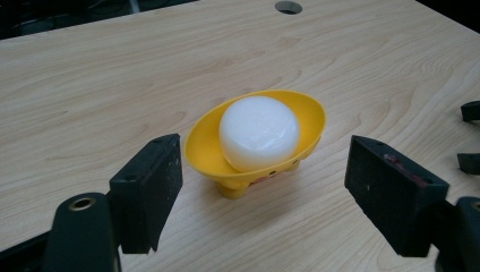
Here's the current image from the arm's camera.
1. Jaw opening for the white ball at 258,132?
It's about 6.4cm across.
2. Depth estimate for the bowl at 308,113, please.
I'd say 22.5cm.
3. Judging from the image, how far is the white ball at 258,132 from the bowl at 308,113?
They're about 6.4cm apart.
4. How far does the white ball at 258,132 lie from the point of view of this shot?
Maybe 18.8cm.
